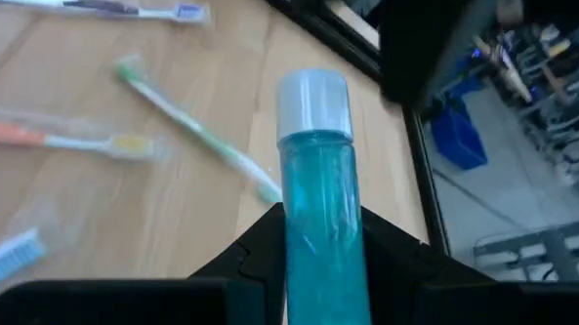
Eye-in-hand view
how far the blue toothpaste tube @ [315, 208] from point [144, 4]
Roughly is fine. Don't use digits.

twelve inches

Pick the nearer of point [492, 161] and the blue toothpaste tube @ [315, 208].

the blue toothpaste tube @ [315, 208]

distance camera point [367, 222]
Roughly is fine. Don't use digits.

three inches

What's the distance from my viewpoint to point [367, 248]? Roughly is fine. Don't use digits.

three inches

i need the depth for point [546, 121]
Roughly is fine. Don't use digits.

two hundred inches

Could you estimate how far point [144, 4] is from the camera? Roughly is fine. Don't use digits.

twelve inches

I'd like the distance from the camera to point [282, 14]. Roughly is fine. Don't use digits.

eighteen inches

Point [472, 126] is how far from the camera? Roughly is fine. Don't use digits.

one hundred sixteen inches

